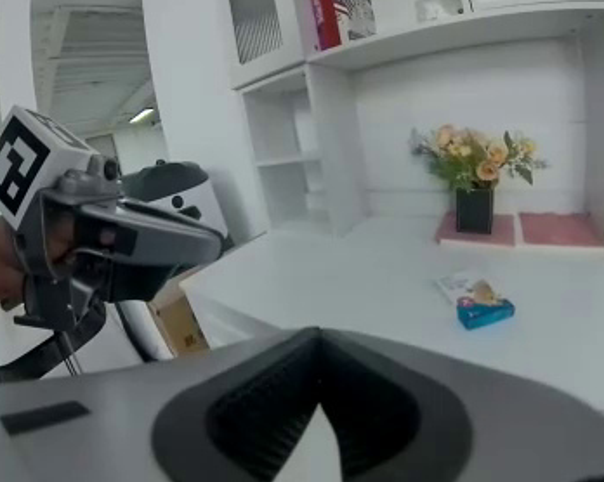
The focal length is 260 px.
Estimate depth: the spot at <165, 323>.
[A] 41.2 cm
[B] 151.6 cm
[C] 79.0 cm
C
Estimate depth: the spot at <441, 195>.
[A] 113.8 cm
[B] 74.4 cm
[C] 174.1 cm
B
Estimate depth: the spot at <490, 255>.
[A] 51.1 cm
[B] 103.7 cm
A
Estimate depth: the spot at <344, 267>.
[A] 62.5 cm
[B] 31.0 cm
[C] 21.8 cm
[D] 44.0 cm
A
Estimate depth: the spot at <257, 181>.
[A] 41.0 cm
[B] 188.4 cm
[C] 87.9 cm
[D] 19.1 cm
C
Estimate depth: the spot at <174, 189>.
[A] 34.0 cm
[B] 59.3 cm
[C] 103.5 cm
C
